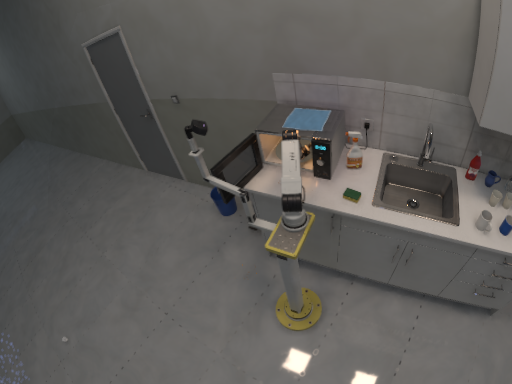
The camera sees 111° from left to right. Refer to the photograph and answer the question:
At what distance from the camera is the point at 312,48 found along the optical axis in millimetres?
1412

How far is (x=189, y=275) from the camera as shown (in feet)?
7.667

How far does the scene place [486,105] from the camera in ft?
2.717

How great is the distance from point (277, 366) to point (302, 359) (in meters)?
0.189

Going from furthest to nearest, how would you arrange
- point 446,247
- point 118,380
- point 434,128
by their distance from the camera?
point 118,380
point 434,128
point 446,247

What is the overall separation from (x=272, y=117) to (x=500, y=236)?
1589 millimetres

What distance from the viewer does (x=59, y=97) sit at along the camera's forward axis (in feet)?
11.680

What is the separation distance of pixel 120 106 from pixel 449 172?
11.111 ft

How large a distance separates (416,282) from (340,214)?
2.842 feet

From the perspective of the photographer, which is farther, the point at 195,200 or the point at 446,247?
the point at 195,200

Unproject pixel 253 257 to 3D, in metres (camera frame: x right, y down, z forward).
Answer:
(-0.023, 0.595, 2.355)

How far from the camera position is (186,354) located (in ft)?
5.892

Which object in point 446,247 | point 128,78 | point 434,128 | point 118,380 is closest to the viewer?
point 446,247

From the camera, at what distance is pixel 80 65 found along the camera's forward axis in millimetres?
2614

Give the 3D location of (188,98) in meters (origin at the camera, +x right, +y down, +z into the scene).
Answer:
(-0.606, -0.840, 2.224)

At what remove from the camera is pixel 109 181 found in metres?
3.760

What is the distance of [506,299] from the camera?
1183 mm

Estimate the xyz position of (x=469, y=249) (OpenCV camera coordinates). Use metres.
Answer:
(1.204, 0.324, 1.127)

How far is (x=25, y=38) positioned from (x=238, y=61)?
437.0cm

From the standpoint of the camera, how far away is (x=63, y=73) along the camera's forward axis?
2947mm

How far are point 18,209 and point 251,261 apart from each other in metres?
5.220

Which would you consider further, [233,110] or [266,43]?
[233,110]

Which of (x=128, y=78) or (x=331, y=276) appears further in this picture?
(x=128, y=78)
